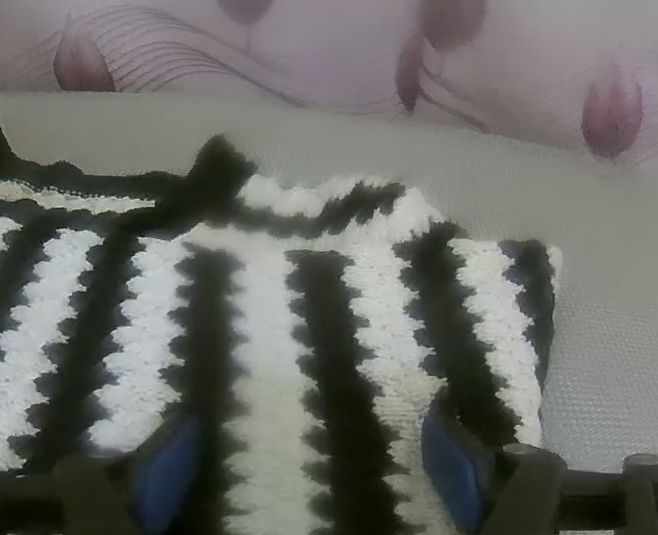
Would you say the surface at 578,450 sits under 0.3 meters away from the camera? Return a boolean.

true

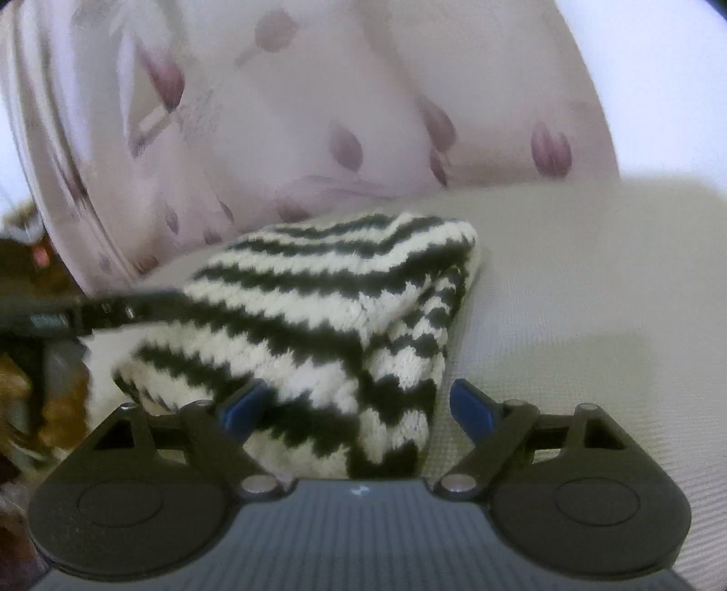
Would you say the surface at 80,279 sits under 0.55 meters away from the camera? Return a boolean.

false

